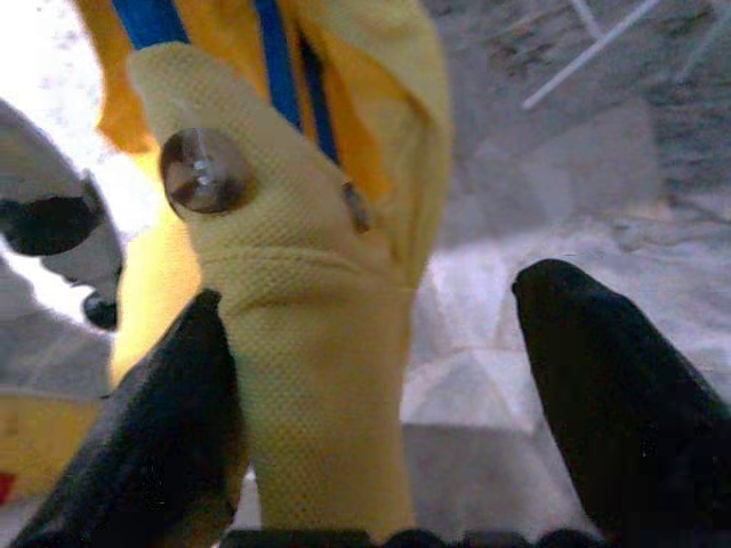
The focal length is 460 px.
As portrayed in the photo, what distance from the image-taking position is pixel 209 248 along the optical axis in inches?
2.72

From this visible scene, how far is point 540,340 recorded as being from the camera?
0.090 meters

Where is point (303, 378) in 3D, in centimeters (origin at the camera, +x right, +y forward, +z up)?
(-0.9, 6.7, -1.6)

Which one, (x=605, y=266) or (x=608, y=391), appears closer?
(x=608, y=391)

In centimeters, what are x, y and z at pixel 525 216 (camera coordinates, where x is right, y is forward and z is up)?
(31.9, 91.5, 10.6)

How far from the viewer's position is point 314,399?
6.8 centimetres

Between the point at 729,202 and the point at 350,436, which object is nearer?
the point at 350,436

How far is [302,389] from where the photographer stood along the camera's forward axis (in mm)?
67

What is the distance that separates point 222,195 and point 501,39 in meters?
1.188

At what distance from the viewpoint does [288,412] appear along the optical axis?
66 mm

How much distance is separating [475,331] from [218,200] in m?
0.792

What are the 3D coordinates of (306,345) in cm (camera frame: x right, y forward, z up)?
(-0.9, 6.8, -1.1)

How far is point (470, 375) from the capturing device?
0.792 meters

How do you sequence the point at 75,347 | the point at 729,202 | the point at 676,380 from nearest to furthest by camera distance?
the point at 676,380, the point at 75,347, the point at 729,202

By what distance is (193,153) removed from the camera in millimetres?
68

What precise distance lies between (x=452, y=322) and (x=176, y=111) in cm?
78.2

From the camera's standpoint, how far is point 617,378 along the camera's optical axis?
0.065 m

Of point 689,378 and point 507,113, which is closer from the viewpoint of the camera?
point 689,378

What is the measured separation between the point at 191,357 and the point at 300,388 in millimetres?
16

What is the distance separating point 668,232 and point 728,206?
0.161 metres

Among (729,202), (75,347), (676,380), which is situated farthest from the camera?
(729,202)

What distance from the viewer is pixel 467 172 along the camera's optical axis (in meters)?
0.937

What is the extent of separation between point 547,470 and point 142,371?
2.697ft
